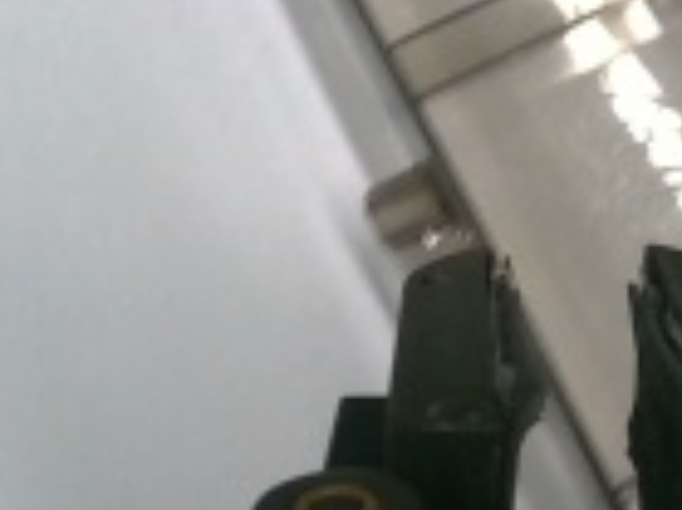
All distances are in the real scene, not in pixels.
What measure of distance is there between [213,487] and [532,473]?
0.047 metres

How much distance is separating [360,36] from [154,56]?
3.5 centimetres

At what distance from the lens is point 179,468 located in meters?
0.164

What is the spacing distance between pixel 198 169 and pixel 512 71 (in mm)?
54

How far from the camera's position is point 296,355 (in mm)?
166

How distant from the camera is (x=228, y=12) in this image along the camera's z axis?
18.9 cm

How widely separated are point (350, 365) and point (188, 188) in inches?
1.61

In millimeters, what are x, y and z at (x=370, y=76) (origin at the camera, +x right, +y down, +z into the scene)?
(5, -30, 179)

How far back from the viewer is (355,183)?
17.3 cm

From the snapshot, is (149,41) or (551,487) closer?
(551,487)

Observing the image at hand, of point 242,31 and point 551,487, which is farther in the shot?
point 242,31

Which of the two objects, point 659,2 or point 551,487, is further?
point 659,2

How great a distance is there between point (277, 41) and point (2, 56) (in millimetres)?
48

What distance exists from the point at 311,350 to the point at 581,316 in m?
0.042

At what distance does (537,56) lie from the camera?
174mm

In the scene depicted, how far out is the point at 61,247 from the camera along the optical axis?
0.179 meters

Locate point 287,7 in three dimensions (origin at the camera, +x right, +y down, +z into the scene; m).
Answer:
(-0.009, -0.043, 0.187)

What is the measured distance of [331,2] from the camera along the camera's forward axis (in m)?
0.186

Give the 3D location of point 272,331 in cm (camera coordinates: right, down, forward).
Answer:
(-1.0, 1.2, 16.8)

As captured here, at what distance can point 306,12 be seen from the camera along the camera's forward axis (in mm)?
186

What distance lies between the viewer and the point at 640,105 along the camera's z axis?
168 mm
